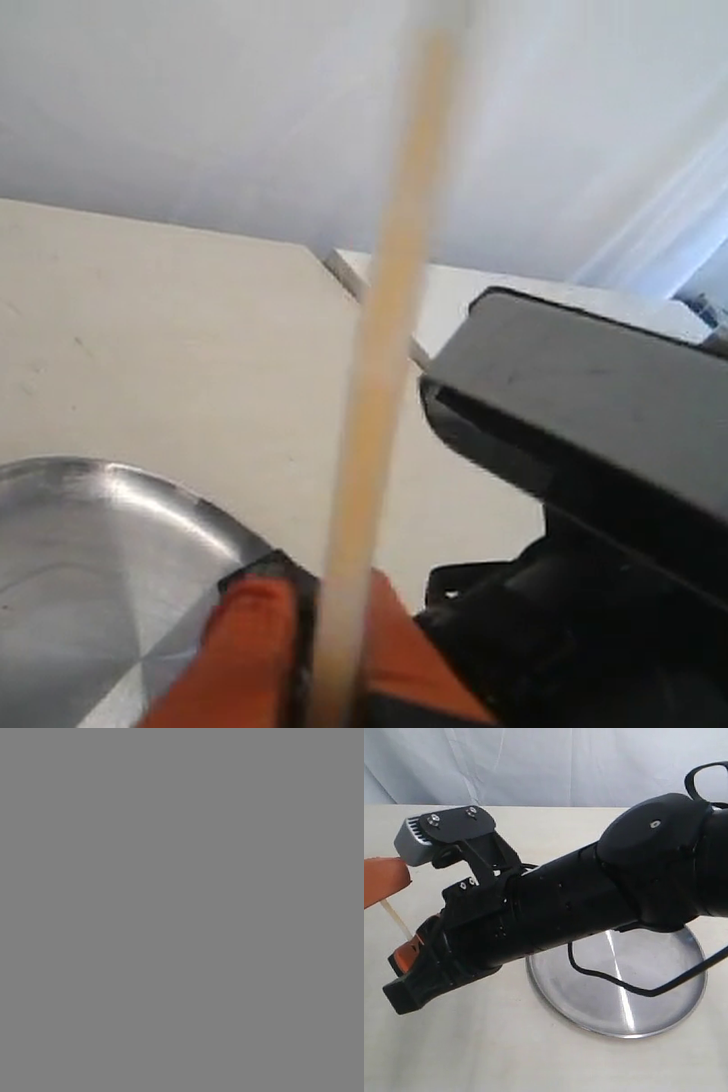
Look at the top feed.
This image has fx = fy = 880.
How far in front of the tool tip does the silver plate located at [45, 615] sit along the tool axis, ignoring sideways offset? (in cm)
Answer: 27.7 centimeters
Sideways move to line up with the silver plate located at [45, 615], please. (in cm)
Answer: 13.4 centimeters left
